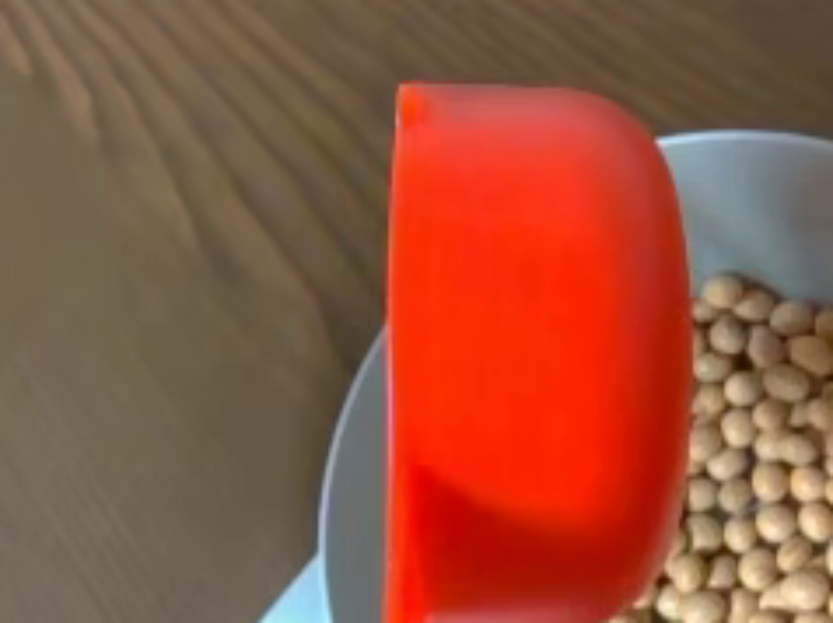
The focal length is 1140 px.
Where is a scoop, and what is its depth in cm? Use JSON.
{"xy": [540, 278], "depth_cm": 10.4}
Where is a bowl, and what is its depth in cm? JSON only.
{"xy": [810, 215], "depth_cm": 18.4}
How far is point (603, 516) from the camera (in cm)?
10.4
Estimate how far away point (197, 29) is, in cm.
39.3
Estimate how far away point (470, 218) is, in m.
0.105
